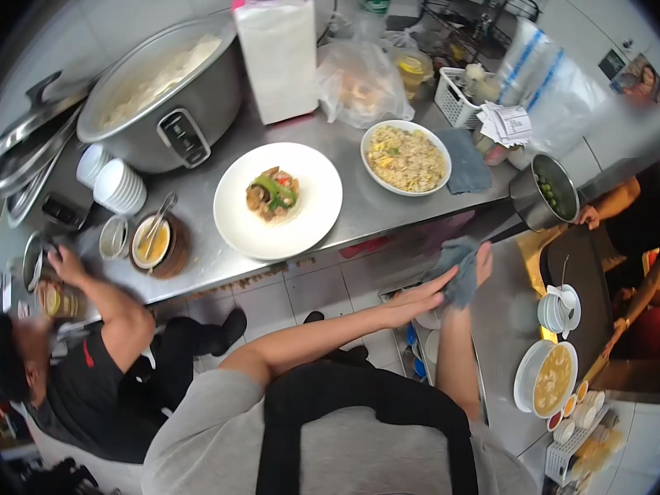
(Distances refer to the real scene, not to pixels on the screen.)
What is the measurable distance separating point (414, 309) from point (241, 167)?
43.5 centimetres

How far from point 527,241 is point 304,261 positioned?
1.031m

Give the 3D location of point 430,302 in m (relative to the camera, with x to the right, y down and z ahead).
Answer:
(0.135, 0.073, 0.319)

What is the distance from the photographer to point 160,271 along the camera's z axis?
17.32 inches

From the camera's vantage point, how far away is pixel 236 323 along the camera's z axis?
1.189m

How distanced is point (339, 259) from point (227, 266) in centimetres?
83.2

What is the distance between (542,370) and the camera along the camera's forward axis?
0.359 m

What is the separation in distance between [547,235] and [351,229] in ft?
1.787

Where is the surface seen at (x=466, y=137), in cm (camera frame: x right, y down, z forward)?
(36.0, -29.8, 55.9)

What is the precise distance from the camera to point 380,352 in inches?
43.83

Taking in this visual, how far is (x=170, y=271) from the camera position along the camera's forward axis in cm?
45.4

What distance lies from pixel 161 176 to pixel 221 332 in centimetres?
75.1

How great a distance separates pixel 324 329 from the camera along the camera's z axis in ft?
1.138

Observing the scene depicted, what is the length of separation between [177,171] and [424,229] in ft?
2.613

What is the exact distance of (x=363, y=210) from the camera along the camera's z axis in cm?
56.1

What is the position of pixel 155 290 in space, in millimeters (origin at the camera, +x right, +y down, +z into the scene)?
(-392, 92, 466)

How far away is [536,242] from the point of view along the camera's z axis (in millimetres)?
500

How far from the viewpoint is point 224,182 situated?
482 millimetres
